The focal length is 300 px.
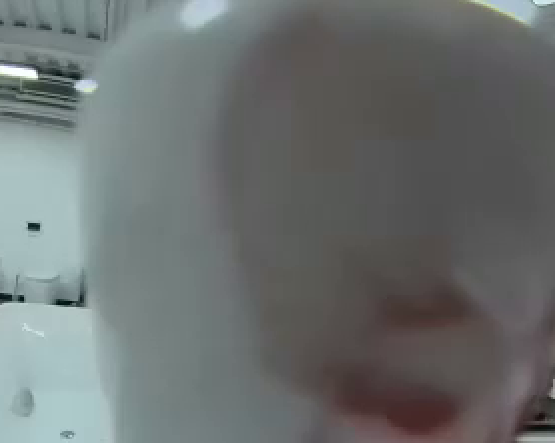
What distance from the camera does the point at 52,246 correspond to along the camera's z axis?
11.513ft

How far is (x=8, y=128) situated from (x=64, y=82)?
1102 mm

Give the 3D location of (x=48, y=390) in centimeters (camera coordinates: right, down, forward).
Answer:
(-131.2, 85.6, 124.1)

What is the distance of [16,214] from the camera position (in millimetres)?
3284

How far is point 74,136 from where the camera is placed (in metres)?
3.727

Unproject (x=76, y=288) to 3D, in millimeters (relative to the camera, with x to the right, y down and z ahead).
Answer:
(-2774, 763, 3623)

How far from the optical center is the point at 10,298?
10.244ft

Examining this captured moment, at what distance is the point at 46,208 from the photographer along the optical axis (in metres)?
3.502

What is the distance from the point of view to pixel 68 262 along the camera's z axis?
11.810ft

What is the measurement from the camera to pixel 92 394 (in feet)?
4.386

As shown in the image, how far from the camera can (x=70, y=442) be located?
0.897 metres

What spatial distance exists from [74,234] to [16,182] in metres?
1.044

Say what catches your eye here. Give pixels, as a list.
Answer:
- bottle (352, 260)
